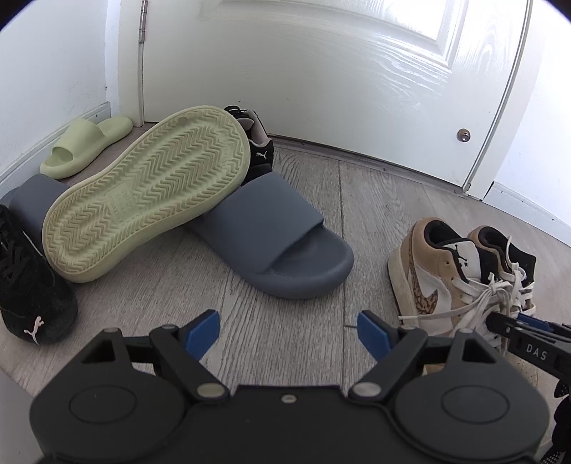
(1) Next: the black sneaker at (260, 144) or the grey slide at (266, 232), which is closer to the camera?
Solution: grey slide
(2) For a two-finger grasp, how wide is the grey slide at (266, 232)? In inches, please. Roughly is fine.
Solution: 5
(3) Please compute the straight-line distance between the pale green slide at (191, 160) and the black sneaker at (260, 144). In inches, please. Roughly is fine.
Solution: 7
